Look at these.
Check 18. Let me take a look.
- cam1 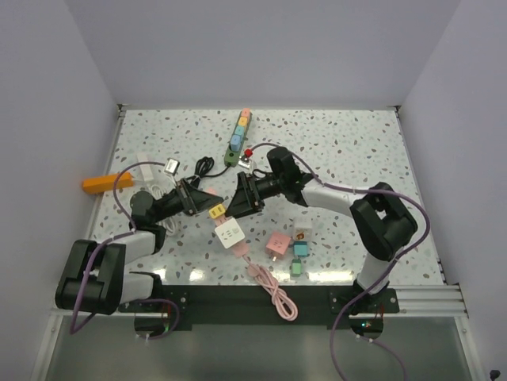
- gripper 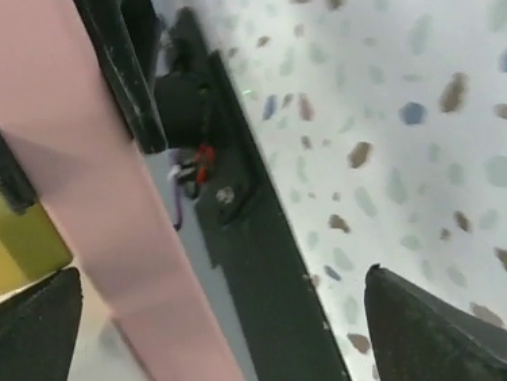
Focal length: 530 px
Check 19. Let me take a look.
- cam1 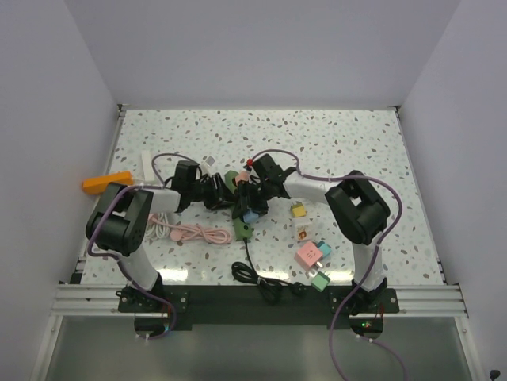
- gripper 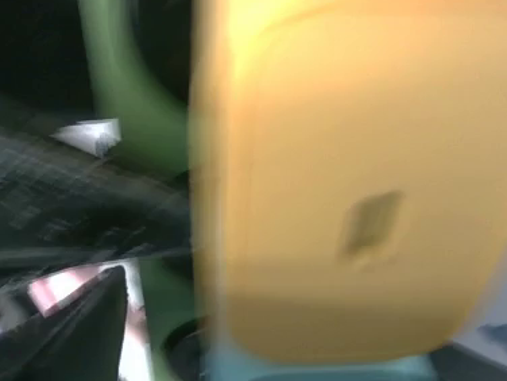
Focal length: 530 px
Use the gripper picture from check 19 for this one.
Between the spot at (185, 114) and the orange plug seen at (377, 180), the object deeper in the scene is the spot at (185, 114).
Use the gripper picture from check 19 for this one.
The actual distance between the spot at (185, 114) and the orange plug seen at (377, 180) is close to 51 mm.
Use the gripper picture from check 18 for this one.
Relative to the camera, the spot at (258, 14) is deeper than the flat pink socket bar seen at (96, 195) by 272 mm.
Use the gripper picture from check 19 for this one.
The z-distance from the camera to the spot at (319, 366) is 67 mm.
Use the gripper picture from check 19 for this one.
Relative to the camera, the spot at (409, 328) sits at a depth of 64 mm.
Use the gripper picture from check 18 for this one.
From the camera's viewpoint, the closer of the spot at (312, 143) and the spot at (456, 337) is the spot at (456, 337).
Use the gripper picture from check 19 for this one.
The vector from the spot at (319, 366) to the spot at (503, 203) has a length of 30 mm.
